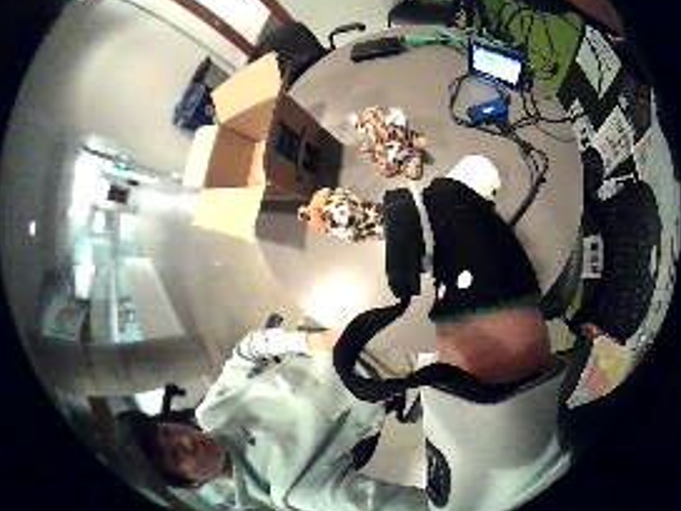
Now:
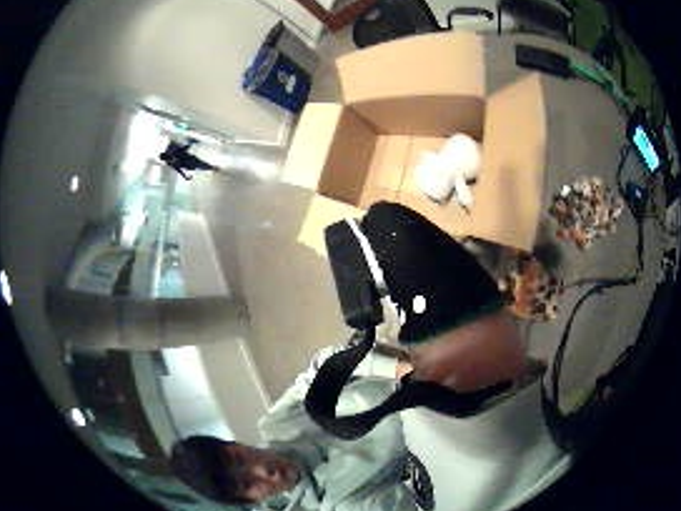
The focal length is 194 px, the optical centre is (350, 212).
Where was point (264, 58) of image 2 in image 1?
[191, 93]
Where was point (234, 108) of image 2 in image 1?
[168, 145]
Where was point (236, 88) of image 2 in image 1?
[169, 125]
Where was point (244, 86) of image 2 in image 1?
[174, 121]
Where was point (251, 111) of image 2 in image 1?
[184, 146]
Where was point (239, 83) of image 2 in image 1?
[170, 120]
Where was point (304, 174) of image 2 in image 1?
[197, 180]
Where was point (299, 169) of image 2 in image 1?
[194, 177]
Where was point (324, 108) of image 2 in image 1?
[209, 131]
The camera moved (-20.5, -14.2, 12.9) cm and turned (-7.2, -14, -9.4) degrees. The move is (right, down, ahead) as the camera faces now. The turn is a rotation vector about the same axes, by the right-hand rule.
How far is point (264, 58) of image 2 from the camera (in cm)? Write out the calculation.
Same point in image 1: (191, 93)
Lens distortion: too large to triangulate
Estimated depth ≈ 161.7 cm
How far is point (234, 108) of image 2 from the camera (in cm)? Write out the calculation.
Same point in image 1: (168, 145)
Lens distortion: too large to triangulate
Estimated depth ≈ 175.8 cm
